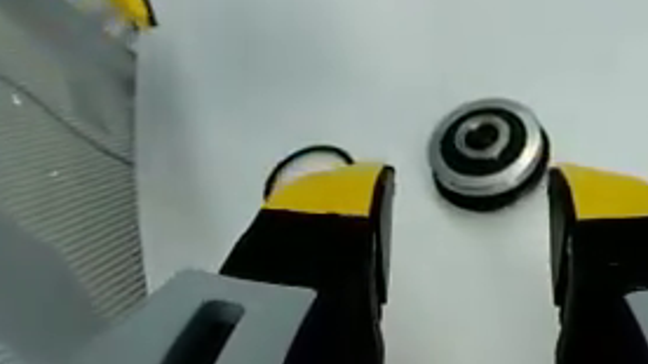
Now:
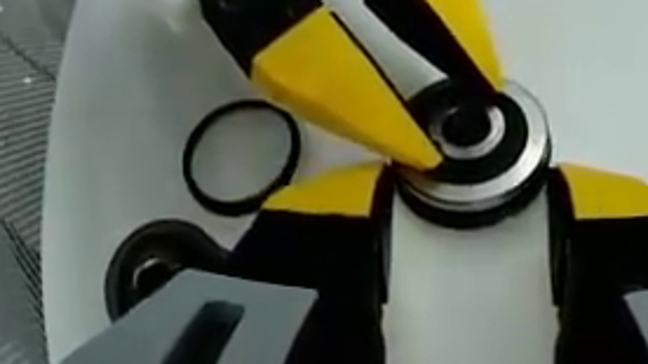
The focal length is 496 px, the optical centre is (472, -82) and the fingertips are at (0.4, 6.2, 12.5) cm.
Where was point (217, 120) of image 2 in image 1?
[287, 166]
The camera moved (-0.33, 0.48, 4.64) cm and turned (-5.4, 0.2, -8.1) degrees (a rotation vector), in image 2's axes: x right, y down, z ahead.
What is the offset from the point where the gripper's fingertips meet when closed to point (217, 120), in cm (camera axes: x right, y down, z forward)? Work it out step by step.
Match in image 1: (287, 166)
Lens distortion: too large to triangulate
Estimated depth: about 14.8 cm
Right of the camera: about -9.0 cm
Down from the camera: about 7.2 cm
Offset = (right, down, depth) - fingertips = (-9.0, 7.2, 14.8) - (0.4, 6.2, 12.5) = (-9.4, 1.0, 2.3) cm
Would the fingertips close on that exact spot? no
